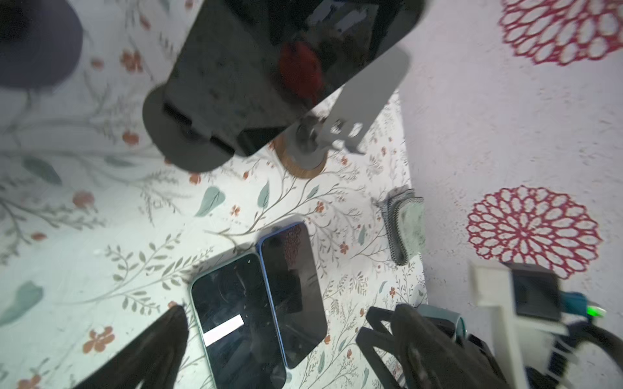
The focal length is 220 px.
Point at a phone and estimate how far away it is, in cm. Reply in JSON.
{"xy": [286, 254], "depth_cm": 23.9}
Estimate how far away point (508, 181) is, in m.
0.416
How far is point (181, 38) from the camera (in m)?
0.200
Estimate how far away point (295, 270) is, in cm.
24.3
